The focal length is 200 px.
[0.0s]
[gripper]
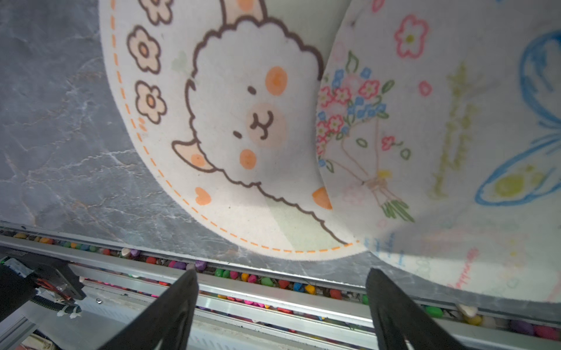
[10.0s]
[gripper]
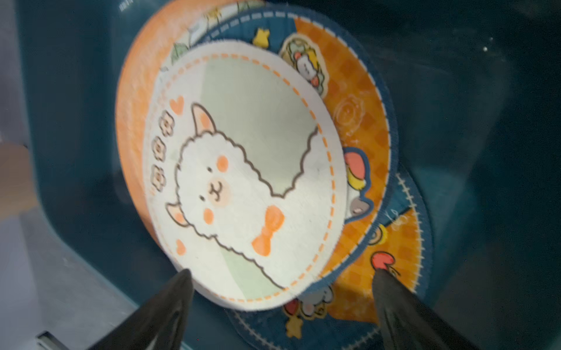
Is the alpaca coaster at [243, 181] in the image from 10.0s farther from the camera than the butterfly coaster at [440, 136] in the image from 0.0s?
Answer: Yes.
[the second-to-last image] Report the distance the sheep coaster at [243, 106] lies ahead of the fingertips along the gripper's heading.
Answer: 1.4 inches.
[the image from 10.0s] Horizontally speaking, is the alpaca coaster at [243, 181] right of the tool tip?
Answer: No.
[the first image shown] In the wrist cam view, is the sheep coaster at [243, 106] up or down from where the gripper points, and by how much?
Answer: 2.8 inches up.
